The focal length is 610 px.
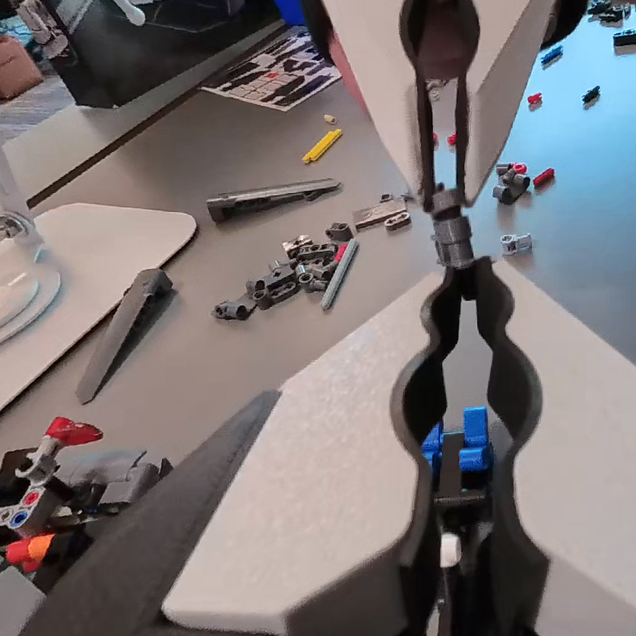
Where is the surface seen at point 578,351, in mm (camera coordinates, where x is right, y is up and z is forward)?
(44, -5, 94)

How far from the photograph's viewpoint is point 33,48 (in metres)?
4.49

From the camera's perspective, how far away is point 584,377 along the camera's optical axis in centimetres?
8.8

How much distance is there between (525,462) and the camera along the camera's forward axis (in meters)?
0.08

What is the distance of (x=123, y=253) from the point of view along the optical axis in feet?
1.44

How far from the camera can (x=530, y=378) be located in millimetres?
90

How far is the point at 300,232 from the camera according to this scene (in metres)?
0.39

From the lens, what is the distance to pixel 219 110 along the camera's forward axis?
59.8 cm

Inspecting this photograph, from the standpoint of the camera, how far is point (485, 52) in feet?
0.45

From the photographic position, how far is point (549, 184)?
0.33m
